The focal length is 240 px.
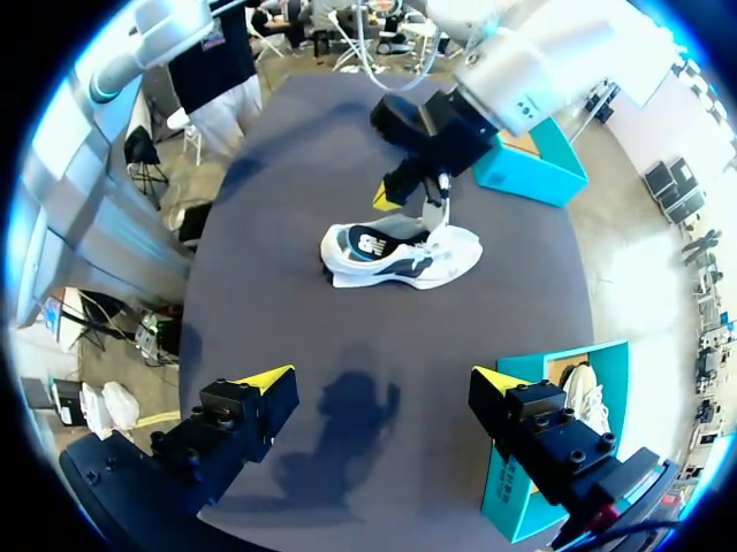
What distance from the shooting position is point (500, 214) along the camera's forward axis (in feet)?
1.700

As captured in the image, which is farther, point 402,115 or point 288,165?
point 288,165

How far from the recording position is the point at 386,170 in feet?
1.707

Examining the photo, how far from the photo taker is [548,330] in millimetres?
446

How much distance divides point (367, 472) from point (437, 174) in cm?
47.4

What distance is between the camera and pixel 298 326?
15.92 inches

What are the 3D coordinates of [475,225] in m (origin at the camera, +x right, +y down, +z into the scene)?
(0.199, -0.125, 0.500)

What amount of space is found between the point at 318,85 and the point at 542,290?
0.955 metres

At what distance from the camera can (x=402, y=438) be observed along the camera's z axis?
1.190 ft

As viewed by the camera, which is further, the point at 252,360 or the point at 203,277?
the point at 203,277

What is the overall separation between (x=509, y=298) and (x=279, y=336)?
456 mm

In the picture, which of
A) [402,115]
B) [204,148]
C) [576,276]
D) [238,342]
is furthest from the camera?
[204,148]

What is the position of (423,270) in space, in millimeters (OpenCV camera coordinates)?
(65, -20, 406)

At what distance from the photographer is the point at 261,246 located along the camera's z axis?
440 mm

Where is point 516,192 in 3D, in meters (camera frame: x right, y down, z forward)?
(0.344, -0.236, 0.535)

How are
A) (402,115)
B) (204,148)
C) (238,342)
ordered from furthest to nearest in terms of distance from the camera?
(204,148) > (238,342) > (402,115)

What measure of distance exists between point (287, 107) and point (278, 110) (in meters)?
0.032

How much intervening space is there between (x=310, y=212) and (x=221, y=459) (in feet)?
1.596

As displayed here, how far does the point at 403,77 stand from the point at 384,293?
859 millimetres

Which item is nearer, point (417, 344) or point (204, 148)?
point (417, 344)

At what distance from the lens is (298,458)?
0.332 meters

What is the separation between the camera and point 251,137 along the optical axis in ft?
1.738

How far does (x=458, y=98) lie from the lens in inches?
6.67
